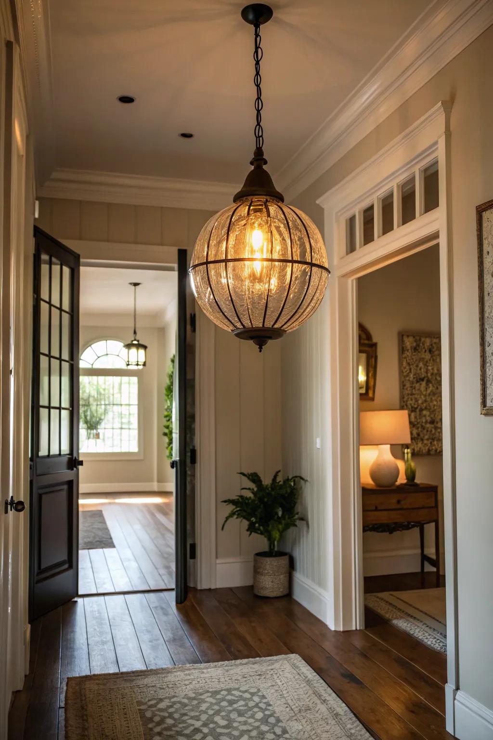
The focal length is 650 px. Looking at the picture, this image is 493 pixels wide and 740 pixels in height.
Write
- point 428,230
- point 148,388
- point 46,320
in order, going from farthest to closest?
point 148,388 → point 46,320 → point 428,230

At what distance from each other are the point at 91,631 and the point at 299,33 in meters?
3.59

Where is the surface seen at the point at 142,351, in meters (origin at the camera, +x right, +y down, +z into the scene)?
(-1.60, -0.28, 10.10)

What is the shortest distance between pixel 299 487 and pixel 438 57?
3010 millimetres

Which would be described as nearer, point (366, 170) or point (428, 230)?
point (428, 230)

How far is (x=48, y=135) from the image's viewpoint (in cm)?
410

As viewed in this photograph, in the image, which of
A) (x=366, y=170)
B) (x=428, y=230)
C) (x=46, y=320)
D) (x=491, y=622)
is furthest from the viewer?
(x=46, y=320)

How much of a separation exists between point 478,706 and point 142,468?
943 centimetres

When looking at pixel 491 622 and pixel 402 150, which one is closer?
pixel 491 622

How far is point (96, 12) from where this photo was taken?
115 inches

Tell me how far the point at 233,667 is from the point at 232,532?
5.85ft

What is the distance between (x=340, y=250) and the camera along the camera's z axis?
4.23 m

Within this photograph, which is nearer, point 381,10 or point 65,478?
point 381,10

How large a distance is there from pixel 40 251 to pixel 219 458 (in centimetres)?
207

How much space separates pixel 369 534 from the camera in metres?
5.46

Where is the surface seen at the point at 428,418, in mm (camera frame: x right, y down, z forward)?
(1581, 425, 5680)

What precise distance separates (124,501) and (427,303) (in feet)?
20.8

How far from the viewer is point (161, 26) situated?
302 cm

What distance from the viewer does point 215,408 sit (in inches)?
205

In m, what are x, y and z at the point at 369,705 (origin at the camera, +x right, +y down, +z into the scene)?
(0.57, 1.55, 3.02)

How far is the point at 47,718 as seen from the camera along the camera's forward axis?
115 inches

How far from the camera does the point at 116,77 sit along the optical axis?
347cm

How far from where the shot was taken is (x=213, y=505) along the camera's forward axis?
5141mm
